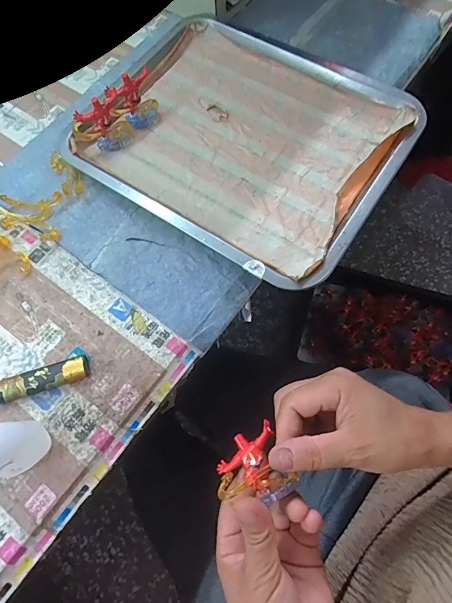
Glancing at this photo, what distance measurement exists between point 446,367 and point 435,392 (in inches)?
22.01

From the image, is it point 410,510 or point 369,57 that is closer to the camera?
point 410,510

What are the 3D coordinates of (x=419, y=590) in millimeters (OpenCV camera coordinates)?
(138, 205, 264)

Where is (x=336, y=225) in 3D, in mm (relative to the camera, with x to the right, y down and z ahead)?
(100, -69, 338)

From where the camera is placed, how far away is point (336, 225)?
33.8 centimetres

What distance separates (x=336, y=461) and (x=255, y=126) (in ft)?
1.113

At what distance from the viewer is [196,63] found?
439 millimetres

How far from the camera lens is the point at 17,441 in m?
0.253

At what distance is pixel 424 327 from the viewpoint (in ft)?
3.120

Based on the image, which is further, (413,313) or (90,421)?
(413,313)

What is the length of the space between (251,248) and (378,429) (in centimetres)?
18.5

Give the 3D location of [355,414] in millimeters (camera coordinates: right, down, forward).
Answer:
(88, 77, 254)

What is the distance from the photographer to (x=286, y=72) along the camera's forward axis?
0.425m

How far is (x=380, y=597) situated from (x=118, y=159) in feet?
1.500

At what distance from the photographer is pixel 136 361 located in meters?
0.318

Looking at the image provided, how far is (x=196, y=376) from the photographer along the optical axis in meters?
0.580

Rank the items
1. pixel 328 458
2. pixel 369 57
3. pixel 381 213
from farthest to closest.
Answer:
pixel 381 213, pixel 369 57, pixel 328 458

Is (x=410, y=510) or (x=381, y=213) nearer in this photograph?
(x=410, y=510)

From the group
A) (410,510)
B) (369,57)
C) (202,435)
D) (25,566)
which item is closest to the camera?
(25,566)

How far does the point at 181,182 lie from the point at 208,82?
14.2 centimetres

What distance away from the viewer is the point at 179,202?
37.1cm

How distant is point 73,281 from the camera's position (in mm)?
347

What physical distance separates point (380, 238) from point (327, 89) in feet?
2.647
